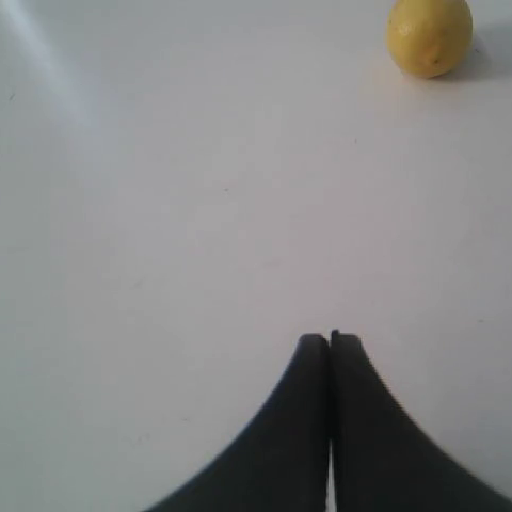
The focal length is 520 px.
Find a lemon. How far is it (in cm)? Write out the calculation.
Position in the image: (428, 31)
Endpoints: (386, 38), (470, 38)
Span in the image = 470 − 386 = 84 px
Actual span ≈ 5.3 cm
Depth = focal length × actual span / span in the image = 520 × 5.3 / 84 = 32.8 cm
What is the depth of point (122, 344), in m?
0.256
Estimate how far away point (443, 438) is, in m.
0.206
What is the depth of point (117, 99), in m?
0.402
